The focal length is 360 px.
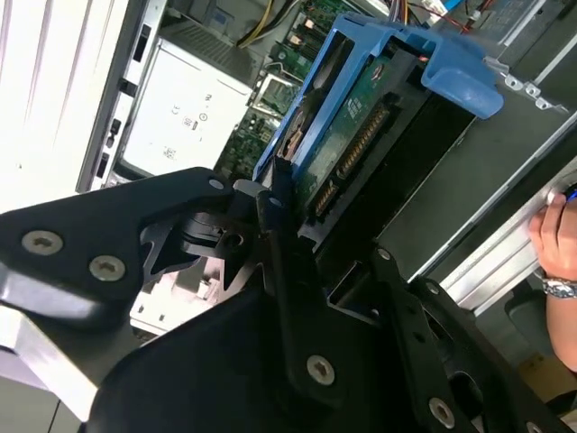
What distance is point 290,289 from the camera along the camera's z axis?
0.079 meters

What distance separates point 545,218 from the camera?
0.497 metres

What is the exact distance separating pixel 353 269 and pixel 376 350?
4.3cm

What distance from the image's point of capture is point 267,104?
16.85 inches

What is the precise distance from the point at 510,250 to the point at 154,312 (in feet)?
2.037

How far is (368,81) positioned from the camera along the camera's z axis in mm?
121

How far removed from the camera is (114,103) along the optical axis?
0.281 meters

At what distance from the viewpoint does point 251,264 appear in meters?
0.098

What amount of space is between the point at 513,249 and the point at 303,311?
24.07 inches

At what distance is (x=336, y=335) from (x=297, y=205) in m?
0.067

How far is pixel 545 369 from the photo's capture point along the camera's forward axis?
200.0cm

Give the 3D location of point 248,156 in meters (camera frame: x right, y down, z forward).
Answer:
(-0.050, -0.076, 0.467)

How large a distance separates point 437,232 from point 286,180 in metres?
0.286

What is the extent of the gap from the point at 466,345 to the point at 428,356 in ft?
0.091

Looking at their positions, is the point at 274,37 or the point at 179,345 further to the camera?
the point at 274,37

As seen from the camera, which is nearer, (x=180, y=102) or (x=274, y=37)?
(x=180, y=102)

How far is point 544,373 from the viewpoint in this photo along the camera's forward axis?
78.77 inches

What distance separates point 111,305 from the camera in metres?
0.064

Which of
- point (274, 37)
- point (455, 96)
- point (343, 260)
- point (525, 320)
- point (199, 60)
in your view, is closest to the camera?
point (455, 96)

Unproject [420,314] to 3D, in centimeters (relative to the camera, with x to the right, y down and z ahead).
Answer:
(3.5, 2.6, 9.3)

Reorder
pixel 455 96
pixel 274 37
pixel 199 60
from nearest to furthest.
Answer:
1. pixel 455 96
2. pixel 199 60
3. pixel 274 37

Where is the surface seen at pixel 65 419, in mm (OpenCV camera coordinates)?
(-729, 675, 1164)

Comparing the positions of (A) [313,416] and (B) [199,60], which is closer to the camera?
(A) [313,416]
